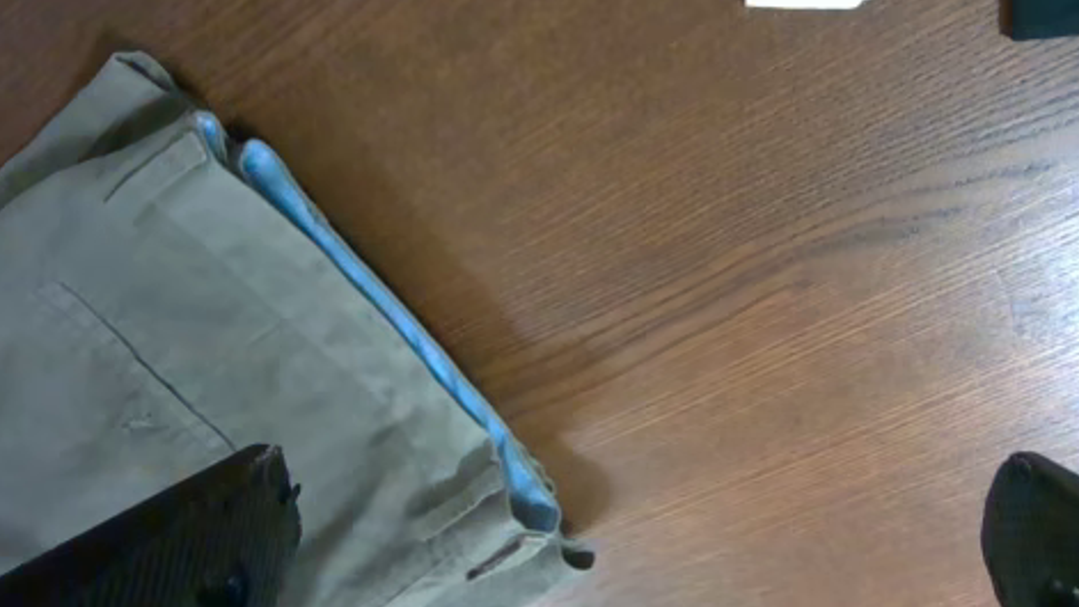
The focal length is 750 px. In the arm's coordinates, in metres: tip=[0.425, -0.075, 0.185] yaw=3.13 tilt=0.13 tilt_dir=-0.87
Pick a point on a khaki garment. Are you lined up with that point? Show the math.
Khaki garment: pixel (150, 335)
Going straight down, the gripper lands at: (688, 141)
Error right in the image ~ -0.232 m
Error up in the image ~ -0.089 m
Image right, in the arm's axes = (cos(yaw), sin(yaw)) = (cos(3.13), sin(3.13)) = (-1.000, 0.012)
Image up, in the arm's axes = (-sin(yaw), cos(yaw)) = (-0.012, -1.000)
Move = error right * image right + error up * image up = -0.232 * (-1.000, 0.012) + (-0.089) * (-0.012, -1.000) = (0.233, 0.086) m
New position = tip + move = (0.425, -0.075) + (0.233, 0.086) = (0.658, 0.011) m
Length of the move = sqrt(0.233**2 + 0.086**2) = 0.248 m
Lined up (within 0.02 m)? 0.248 >= 0.02, so no
